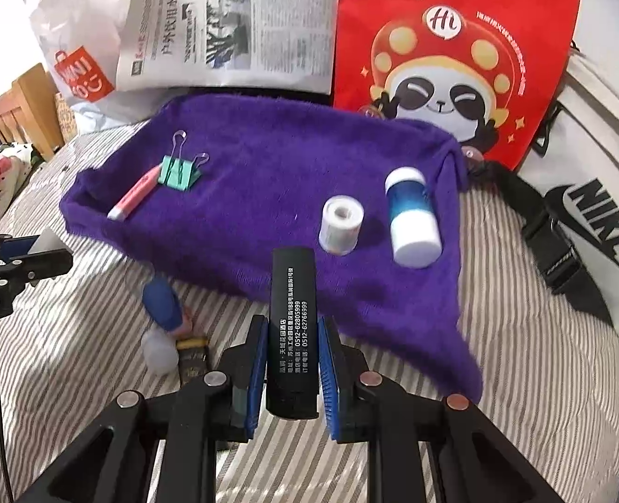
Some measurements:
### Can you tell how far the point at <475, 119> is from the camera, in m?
0.235 metres

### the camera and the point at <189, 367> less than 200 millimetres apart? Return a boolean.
true

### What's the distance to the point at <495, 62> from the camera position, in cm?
17.9 centimetres

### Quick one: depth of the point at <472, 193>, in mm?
265 millimetres

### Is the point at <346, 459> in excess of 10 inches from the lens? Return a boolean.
false

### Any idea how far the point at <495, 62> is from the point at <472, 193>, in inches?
5.6 inches

